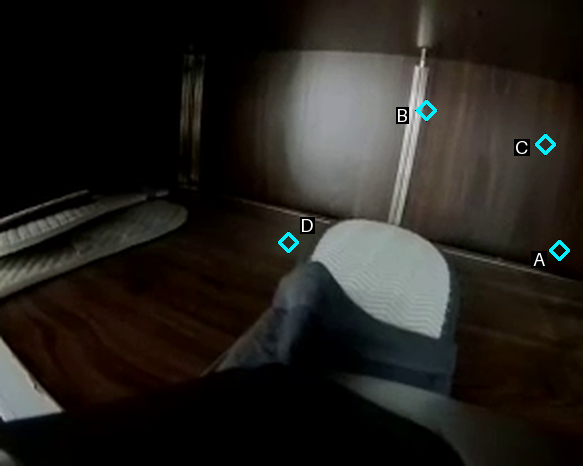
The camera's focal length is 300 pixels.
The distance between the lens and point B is 34.8 cm.
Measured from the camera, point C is 30.3 cm away.
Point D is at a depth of 33.5 cm.
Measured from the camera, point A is 32.7 cm away.
